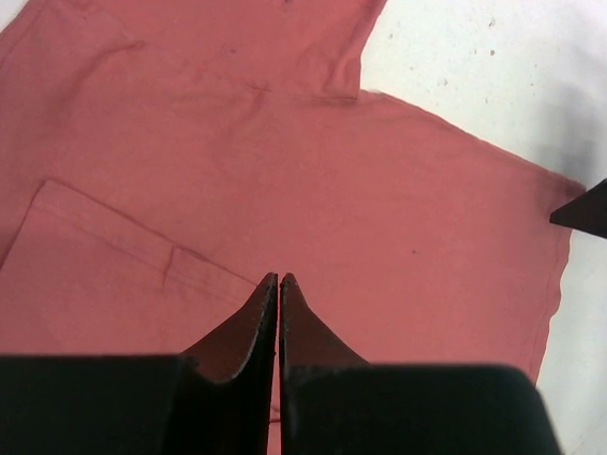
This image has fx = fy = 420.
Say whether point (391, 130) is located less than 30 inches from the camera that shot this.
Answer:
Yes.
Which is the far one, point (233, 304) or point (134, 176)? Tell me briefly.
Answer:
Point (233, 304) is the more distant one.
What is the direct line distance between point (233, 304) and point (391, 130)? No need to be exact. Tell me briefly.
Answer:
My estimate is 8 inches.
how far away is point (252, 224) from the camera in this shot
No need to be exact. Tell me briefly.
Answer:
Roughly 13 inches from the viewpoint.
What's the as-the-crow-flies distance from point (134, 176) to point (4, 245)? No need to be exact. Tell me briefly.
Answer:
Close to 3 inches.
